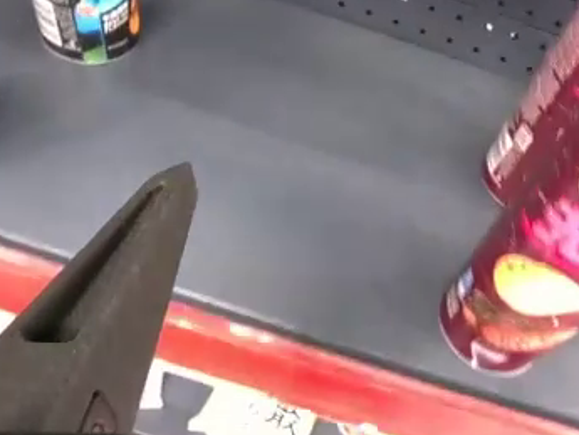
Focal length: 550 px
Operator: Is point (34, 262) farther from the camera than point (93, 93), or is it the other way around?
Robot: The farther one is point (93, 93).
Operator: Is point (294, 340) farther from the camera than point (31, 419), or is it the other way around?
Robot: The farther one is point (294, 340).
Operator: Is point (9, 175) farther from the camera than point (302, 64), or is it the other way around?
Robot: The farther one is point (302, 64).
Operator: Point (133, 120) is how far from the camera in centimetres?
Robot: It's 39.4 centimetres away.
Operator: Using depth, how far is point (31, 419) from point (302, 64) in centimetres?
Robot: Just about 40.6 centimetres.
Operator: How far does point (93, 93) sit from point (34, 262) in centimetres?
Robot: The distance is about 13.3 centimetres.
Operator: What distance separates point (133, 120) from point (9, 175) in centimetres?
Robot: Roughly 8.2 centimetres in a straight line.
